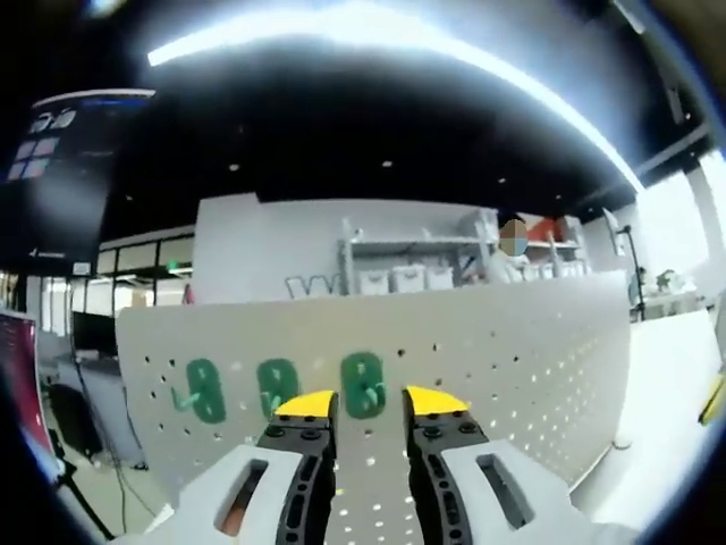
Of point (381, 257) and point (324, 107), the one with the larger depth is point (381, 257).
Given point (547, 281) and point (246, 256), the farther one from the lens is point (246, 256).
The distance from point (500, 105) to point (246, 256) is three hundred eight centimetres.
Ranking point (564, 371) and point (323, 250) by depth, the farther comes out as point (323, 250).
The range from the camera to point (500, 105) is one hundred fifty-eight centimetres.
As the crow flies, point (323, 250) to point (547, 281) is two hundred sixty-six centimetres.
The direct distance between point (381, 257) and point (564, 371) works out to two hundred fifty-eight centimetres.
